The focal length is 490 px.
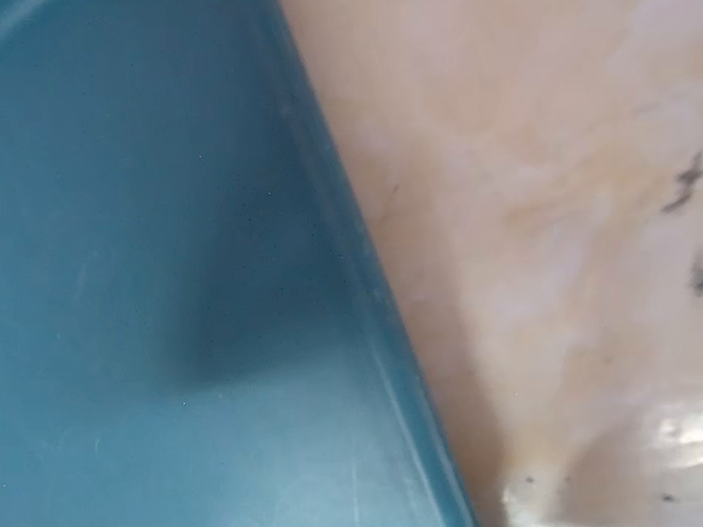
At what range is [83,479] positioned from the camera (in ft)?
0.439

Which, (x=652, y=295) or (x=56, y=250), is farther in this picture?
(x=56, y=250)

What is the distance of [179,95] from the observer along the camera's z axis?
0.107 meters

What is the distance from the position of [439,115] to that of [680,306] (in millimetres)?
55

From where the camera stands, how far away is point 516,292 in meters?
0.101

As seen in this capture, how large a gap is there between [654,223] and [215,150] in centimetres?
8.6

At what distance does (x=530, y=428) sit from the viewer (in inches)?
4.12

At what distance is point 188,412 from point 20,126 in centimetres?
7.8

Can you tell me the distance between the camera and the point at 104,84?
110 mm

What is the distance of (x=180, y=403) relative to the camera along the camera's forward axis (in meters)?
0.121

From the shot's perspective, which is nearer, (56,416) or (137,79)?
(137,79)

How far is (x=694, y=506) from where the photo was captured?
10.0 cm

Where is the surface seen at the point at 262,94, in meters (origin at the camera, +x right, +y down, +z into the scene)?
(-0.019, -0.032, 0.102)

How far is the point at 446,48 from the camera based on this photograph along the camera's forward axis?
0.096 meters

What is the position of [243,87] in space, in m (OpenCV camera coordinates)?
(-0.023, -0.034, 0.103)

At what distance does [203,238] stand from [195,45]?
38 mm

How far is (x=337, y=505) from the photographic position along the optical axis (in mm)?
116

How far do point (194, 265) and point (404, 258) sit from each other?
49mm

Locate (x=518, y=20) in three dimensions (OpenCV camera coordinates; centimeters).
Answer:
(2.9, -4.0, 9.2)

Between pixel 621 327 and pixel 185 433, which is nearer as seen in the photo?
pixel 621 327

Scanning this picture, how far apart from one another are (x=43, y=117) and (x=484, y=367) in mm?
115
